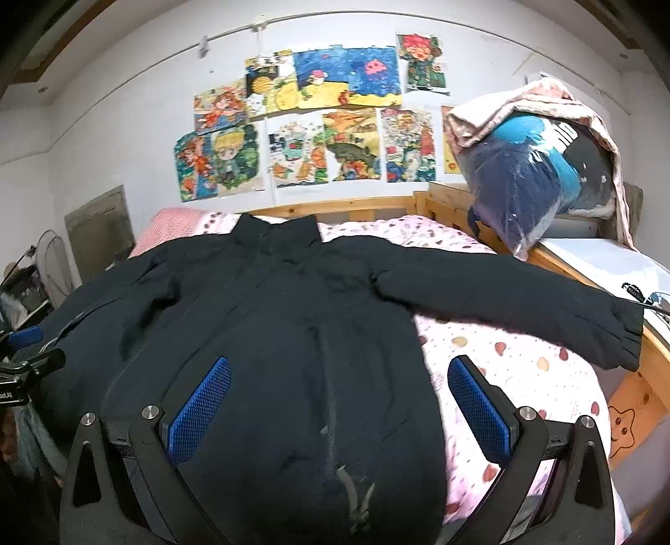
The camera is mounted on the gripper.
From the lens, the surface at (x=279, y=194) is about 1.213 m away.
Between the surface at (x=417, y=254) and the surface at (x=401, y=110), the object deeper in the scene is the surface at (x=401, y=110).
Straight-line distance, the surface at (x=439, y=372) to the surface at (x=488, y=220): 0.410 m.
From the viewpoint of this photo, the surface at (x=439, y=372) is 0.230 m away.
